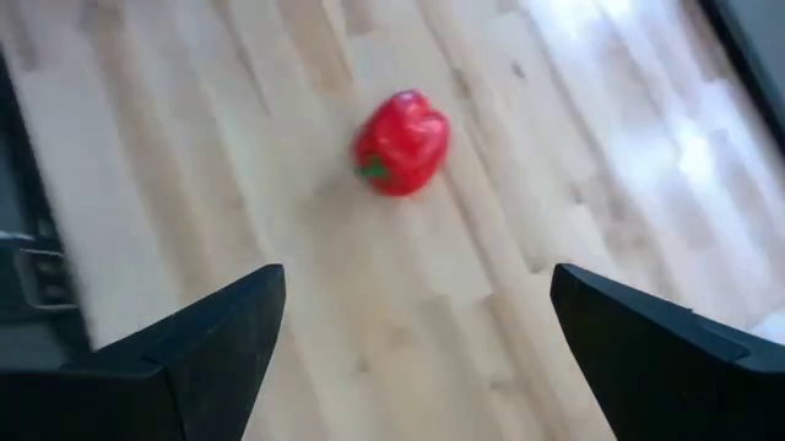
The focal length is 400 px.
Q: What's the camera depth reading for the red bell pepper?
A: about 30.9 centimetres
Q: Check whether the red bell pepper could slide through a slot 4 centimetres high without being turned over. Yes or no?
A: no
